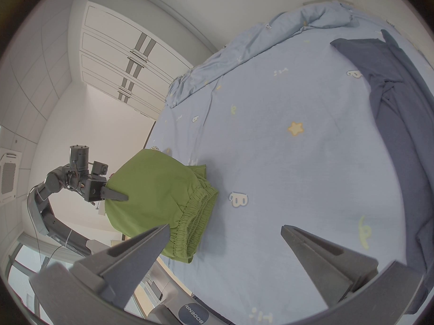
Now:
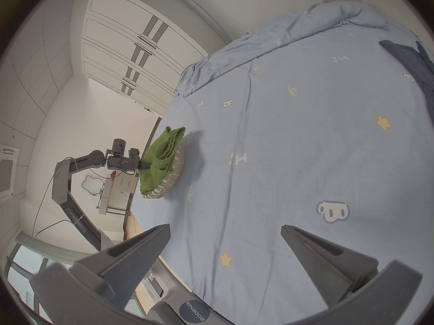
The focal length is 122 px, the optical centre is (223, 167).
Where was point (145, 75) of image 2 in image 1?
[140, 85]
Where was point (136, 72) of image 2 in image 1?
[131, 82]
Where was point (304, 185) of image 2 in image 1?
[222, 180]
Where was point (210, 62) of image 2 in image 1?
[191, 77]
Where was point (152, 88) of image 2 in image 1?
[146, 96]
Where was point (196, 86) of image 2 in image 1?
[179, 99]
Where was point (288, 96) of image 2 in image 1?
[229, 113]
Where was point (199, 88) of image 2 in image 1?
[181, 102]
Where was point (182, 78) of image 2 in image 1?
[170, 90]
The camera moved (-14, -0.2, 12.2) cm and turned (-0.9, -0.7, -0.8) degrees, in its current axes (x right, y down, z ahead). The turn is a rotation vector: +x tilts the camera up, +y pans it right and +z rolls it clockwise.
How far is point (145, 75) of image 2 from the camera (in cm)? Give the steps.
Match in image 1: (140, 85)
Lens distortion: too large to triangulate
Estimated depth ≈ 116.2 cm
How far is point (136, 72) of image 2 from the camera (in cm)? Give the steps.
Match in image 1: (131, 82)
Lens distortion: too large to triangulate
Estimated depth ≈ 110.6 cm
